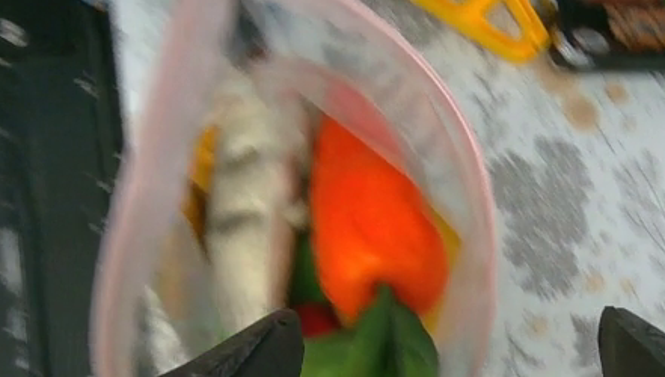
Check which of the point at (x=327, y=362) and the point at (x=609, y=335) is farther from the camera. Use a full sentence. -> Of the point at (x=327, y=362) and the point at (x=609, y=335), the one sitting further away is the point at (x=327, y=362).
what depth is the point at (x=514, y=291) at
Tell me briefly. -> The point at (x=514, y=291) appears at a camera distance of 47.3cm.
camera to the point at (x=246, y=171) distance pls
Use a full sentence. -> The camera sees the point at (x=246, y=171) at a depth of 26.3cm.
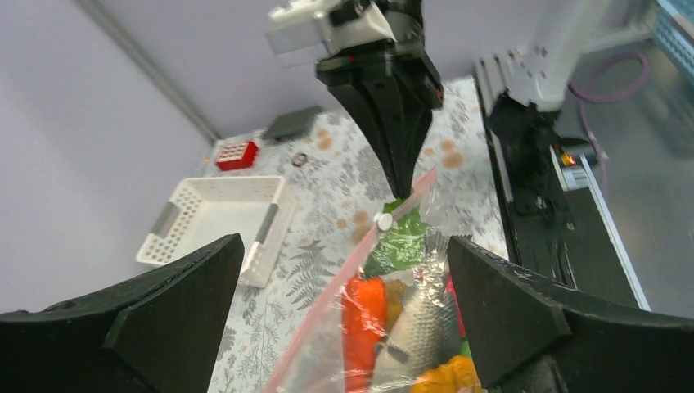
Check which of the point at (x=511, y=306) and the point at (x=594, y=214) is farther from the camera. Use a full sentence. -> Of the point at (x=511, y=306) and the point at (x=594, y=214), the one sitting further away is the point at (x=594, y=214).
what depth is the point at (x=241, y=204) at
Tell me briefly. -> The point at (x=241, y=204) appears at a camera distance of 80.5cm.
camera to the point at (x=16, y=245) distance pls
Use a full sentence. -> The camera sees the point at (x=16, y=245) at a depth of 55.6cm.
